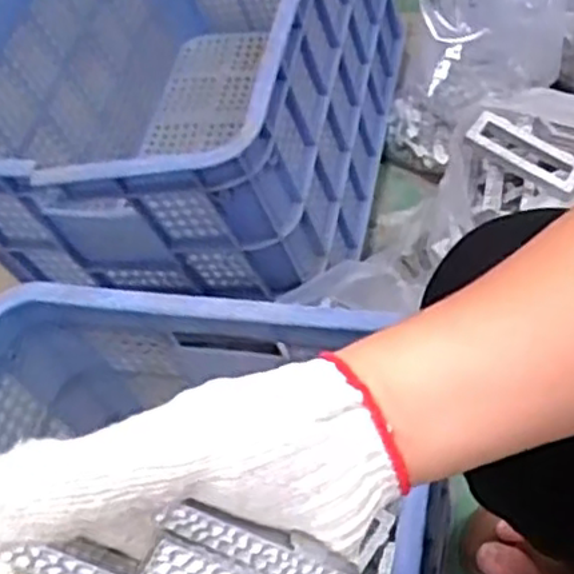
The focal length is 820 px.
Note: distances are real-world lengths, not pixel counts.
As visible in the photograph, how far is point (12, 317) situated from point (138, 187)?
0.140m

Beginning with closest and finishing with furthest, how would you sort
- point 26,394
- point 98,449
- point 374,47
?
point 98,449
point 26,394
point 374,47

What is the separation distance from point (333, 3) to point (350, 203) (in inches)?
8.03

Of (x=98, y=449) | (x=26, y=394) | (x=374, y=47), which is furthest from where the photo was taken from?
(x=374, y=47)

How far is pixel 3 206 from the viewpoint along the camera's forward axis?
0.780m

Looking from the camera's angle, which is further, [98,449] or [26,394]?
[26,394]

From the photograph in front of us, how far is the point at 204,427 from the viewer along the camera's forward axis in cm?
27.2

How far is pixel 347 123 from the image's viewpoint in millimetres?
884

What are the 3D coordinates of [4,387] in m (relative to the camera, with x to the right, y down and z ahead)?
(-0.210, 0.079, 0.667)

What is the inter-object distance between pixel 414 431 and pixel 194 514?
0.263ft

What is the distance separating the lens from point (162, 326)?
0.646 metres

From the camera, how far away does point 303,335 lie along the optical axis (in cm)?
59.3

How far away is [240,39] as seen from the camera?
3.793 ft

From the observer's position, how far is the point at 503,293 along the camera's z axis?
0.306m

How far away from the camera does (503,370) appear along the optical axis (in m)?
0.290

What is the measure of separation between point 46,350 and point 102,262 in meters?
0.146

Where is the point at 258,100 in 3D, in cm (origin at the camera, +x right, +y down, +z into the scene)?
(-1.9, -14.9, 68.4)

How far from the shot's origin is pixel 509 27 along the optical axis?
91.3 cm

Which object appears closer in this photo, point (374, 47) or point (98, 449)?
point (98, 449)

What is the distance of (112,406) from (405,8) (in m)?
0.695

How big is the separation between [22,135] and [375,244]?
39.0cm

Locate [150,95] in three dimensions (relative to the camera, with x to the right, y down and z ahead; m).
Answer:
(-0.169, -0.245, 1.123)
